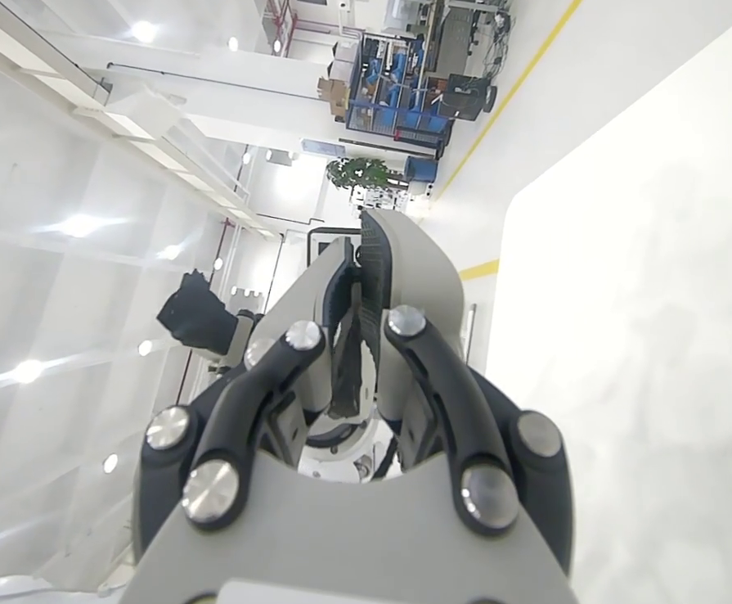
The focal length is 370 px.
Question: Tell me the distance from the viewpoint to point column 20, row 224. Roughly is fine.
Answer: 443 centimetres from the camera.

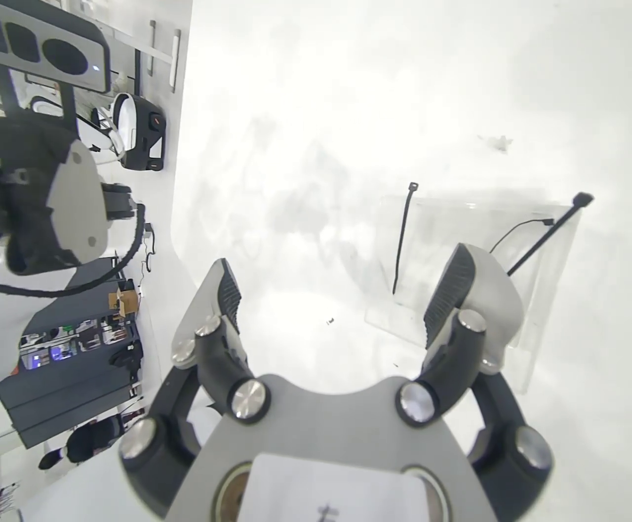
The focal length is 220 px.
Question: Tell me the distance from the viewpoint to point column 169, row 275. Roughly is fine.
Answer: 295 centimetres from the camera.

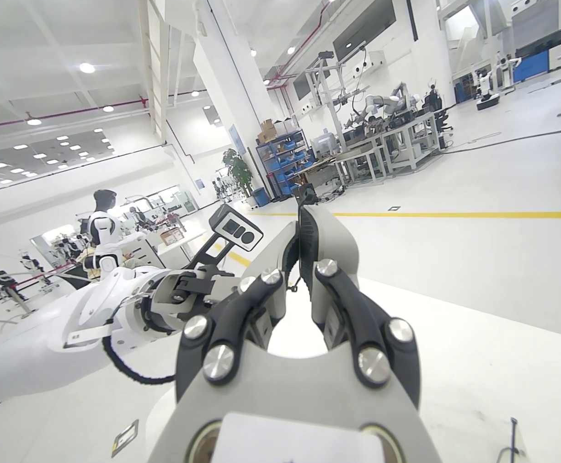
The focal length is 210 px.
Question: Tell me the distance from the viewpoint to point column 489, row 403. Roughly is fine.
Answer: 27 centimetres from the camera.

